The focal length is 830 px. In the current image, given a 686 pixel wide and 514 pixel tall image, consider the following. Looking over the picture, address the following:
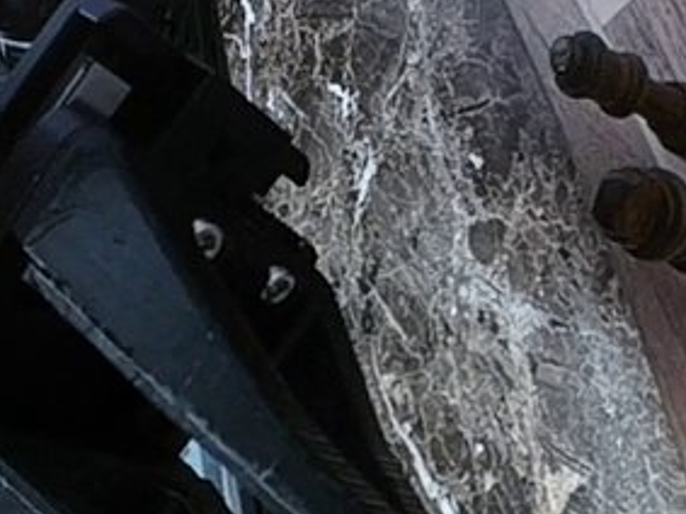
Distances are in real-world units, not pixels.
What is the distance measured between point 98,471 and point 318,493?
4.5cm

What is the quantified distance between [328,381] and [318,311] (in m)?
0.015

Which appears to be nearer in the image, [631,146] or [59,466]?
[59,466]

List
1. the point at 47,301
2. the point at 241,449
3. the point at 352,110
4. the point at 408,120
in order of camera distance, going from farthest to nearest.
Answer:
the point at 352,110 > the point at 408,120 > the point at 47,301 > the point at 241,449

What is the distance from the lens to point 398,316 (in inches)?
11.78

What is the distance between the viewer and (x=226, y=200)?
15.1cm

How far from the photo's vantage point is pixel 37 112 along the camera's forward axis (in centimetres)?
12.8

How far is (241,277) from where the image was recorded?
0.138 meters

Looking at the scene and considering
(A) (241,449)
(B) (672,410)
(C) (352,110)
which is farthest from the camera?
(C) (352,110)

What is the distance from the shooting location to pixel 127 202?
10.8cm

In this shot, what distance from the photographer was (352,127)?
0.347 meters

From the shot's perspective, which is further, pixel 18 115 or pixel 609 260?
pixel 609 260

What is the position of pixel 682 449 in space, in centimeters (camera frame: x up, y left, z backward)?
(-4.0, -7.3, -16.5)

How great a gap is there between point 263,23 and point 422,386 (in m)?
0.247

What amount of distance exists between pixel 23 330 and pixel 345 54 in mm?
269

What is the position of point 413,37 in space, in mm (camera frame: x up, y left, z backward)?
(87, -27, -320)

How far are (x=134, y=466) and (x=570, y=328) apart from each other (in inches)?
5.50

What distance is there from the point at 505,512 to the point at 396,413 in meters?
0.065

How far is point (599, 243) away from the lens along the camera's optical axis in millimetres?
227

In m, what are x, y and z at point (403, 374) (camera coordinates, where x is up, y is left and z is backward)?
(-0.042, -0.022, -0.292)

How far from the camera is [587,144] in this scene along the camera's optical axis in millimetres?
225

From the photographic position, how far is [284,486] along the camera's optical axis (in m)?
0.098
